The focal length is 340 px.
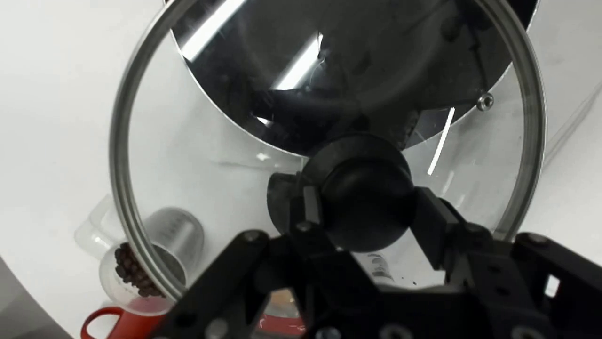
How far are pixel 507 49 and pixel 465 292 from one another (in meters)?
0.163

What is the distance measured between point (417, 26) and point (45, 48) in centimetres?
34.8

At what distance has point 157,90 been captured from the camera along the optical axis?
0.345 meters

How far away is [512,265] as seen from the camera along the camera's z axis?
3.90 inches

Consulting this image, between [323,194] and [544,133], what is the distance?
0.153 m

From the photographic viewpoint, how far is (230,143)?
0.361 m

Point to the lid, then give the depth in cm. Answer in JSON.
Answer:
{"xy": [225, 184], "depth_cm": 37.7}

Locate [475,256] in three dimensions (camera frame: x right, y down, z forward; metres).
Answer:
(0.051, 0.025, 0.103)

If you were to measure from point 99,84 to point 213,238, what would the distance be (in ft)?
0.659

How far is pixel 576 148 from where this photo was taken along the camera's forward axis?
0.358 m

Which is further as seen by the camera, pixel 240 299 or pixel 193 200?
pixel 193 200

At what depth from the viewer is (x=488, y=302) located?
83mm

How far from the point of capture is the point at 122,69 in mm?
341

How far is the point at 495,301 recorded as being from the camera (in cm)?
8.5

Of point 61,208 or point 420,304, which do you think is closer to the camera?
point 420,304

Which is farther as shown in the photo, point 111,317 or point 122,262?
point 111,317

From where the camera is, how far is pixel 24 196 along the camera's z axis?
1.269ft

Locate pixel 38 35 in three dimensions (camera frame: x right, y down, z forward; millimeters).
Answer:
(-254, -130, 333)
